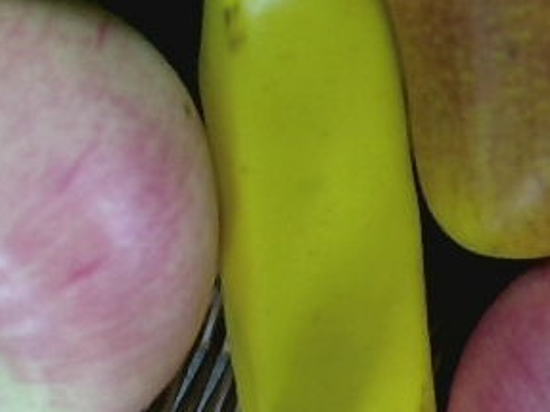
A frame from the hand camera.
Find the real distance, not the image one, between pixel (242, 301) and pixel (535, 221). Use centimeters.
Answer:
5.2 cm
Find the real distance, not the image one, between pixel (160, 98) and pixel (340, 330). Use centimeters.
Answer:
4.9 cm
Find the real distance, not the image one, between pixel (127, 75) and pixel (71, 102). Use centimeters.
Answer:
1.1 cm
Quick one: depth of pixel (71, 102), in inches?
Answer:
5.1 in
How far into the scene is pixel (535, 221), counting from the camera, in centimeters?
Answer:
14.0 cm
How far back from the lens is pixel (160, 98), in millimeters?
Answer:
140 mm
